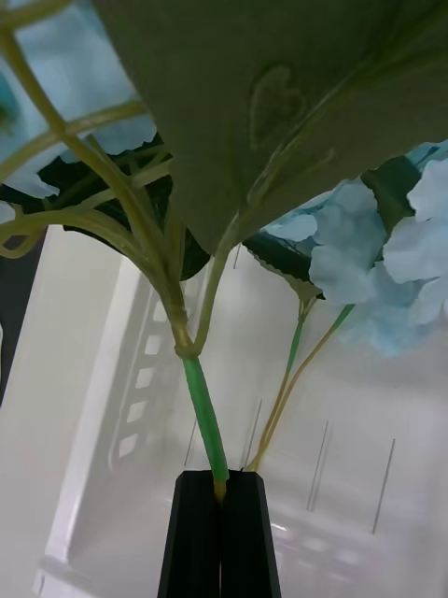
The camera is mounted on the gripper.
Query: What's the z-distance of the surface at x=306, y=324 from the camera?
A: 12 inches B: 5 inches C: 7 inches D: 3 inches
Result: A
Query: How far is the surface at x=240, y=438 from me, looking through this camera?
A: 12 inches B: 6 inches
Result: A
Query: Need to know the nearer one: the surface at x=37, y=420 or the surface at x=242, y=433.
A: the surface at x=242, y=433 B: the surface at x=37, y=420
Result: A
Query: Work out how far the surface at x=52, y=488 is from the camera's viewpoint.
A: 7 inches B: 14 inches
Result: B
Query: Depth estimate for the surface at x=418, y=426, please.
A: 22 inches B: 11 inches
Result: B
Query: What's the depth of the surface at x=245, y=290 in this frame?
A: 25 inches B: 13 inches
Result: B
